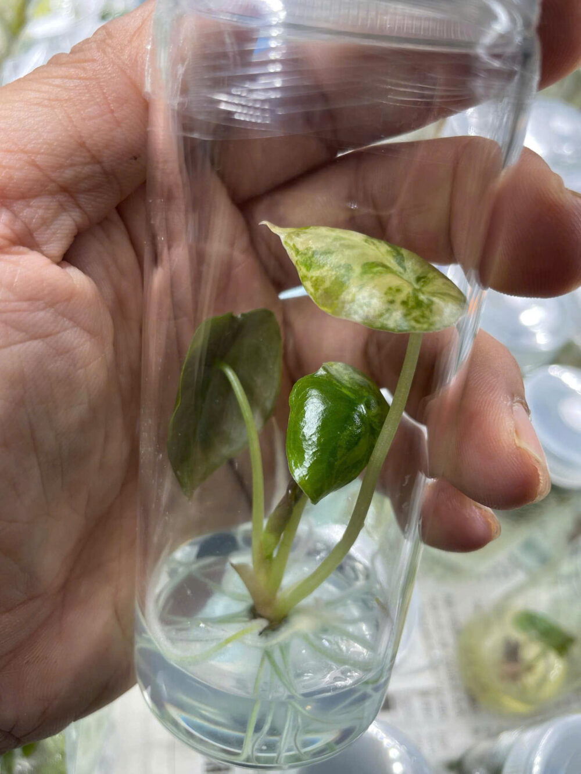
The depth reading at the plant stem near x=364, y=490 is 17.9 cm.
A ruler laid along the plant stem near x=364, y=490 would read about 5.1 cm.
